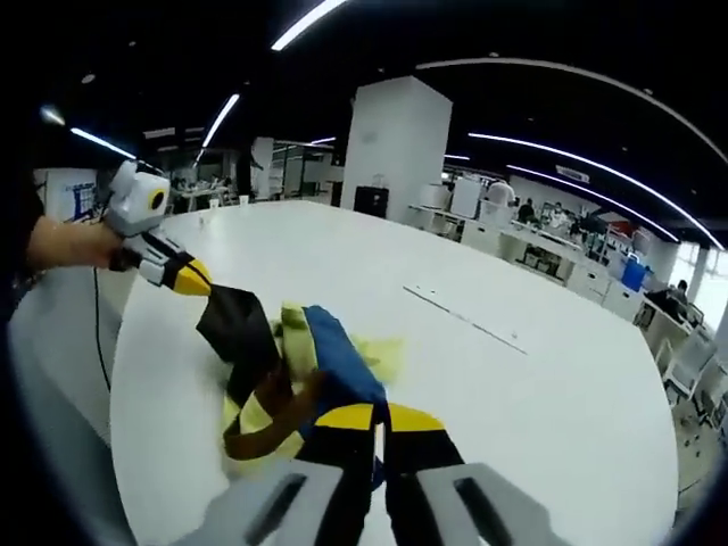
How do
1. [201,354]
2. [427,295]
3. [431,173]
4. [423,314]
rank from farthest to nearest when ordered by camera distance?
[431,173]
[427,295]
[423,314]
[201,354]

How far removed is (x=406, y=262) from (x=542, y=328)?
1.351 ft

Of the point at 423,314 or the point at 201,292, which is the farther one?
the point at 423,314

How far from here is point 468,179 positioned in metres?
2.100

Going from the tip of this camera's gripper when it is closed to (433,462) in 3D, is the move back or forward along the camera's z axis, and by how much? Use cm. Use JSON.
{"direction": "back", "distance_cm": 6.9}

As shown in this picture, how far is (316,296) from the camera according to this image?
43.8 centimetres

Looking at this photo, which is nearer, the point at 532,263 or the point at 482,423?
the point at 482,423

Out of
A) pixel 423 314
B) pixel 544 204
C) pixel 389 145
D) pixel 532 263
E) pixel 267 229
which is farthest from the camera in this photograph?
pixel 544 204

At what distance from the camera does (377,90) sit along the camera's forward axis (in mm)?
2380

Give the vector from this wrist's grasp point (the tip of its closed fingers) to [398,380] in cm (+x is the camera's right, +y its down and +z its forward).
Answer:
(1.7, 5.3, 14.9)

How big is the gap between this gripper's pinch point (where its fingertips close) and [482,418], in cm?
17.7

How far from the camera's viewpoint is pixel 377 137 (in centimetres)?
260.8

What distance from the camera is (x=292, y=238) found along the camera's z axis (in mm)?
772

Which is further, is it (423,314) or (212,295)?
(423,314)

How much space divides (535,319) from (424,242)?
0.574m

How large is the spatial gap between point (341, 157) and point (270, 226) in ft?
10.031

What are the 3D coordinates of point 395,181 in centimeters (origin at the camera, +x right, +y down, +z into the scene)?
(23.7, -131.3, 263.2)

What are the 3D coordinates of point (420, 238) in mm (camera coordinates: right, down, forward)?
(194, -231, 1007)

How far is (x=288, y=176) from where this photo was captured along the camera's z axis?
5.497 meters

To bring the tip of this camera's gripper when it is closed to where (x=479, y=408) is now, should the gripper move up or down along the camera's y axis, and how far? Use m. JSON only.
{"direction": "down", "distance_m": 0.084}

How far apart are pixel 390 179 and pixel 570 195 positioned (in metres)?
4.942

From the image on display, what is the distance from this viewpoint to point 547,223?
14.030ft

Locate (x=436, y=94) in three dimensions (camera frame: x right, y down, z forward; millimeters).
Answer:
(834, -2703, 2388)

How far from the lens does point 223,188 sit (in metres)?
4.092

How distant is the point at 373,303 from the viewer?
44.3cm

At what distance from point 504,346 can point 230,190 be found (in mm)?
5671

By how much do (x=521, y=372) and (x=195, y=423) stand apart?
0.431m
